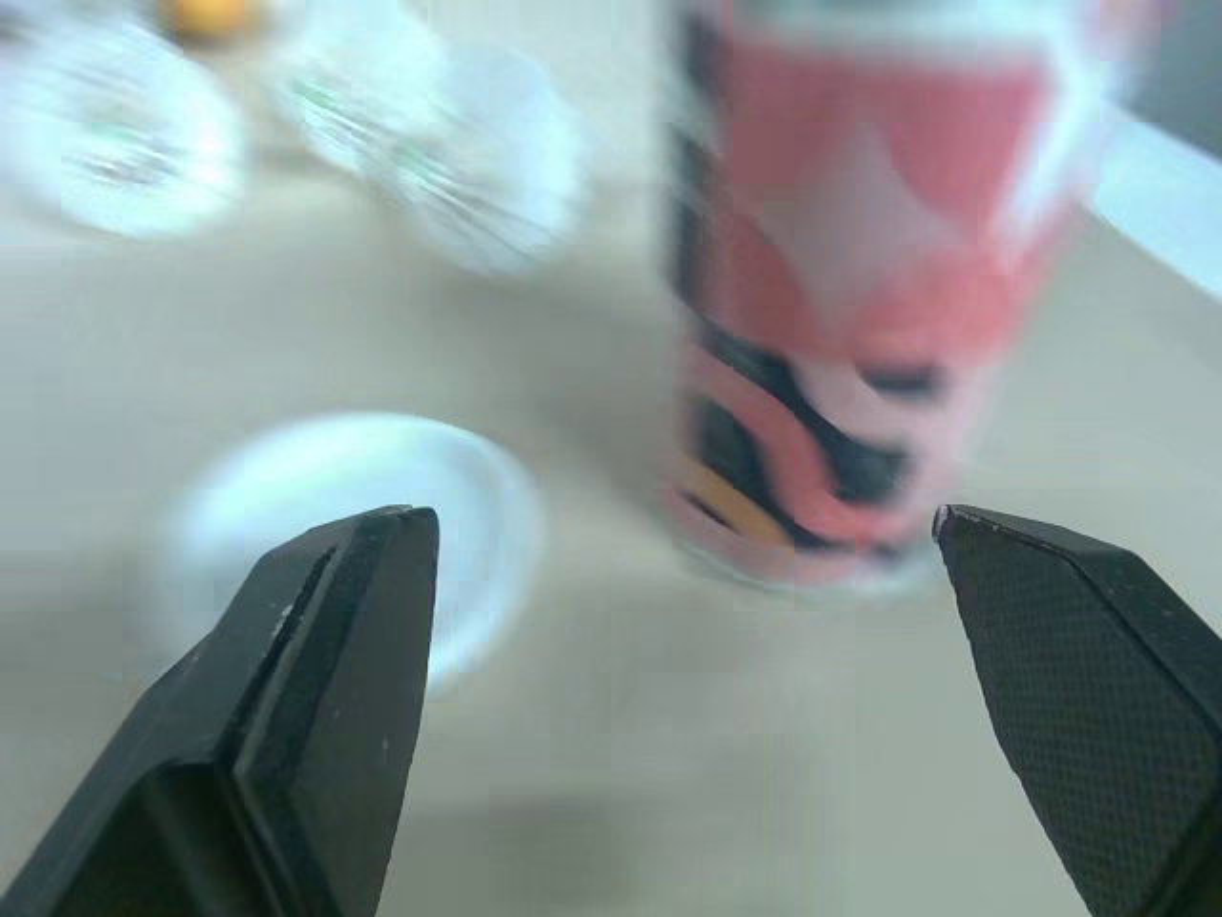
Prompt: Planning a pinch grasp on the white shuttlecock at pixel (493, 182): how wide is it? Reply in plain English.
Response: 59 millimetres wide.

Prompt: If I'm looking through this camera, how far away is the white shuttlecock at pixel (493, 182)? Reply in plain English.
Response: Maybe 234 millimetres.

